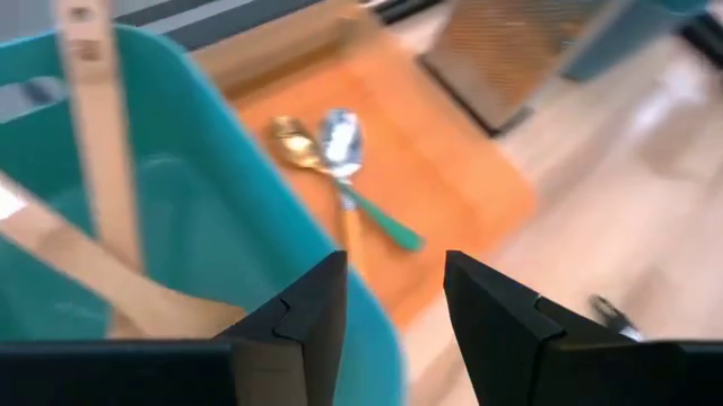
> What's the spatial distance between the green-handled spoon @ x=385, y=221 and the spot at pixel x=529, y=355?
0.257 m
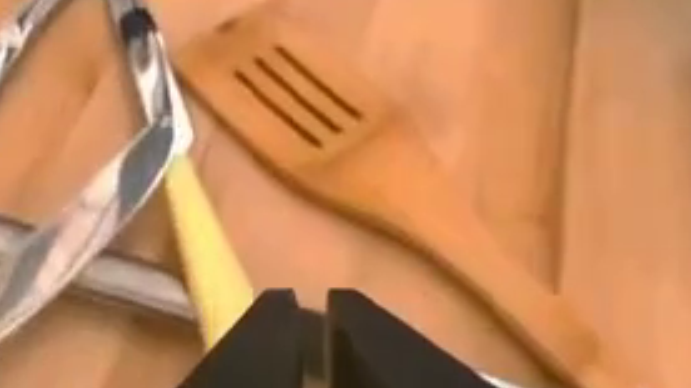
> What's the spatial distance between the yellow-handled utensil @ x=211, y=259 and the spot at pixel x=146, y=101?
0.073 m
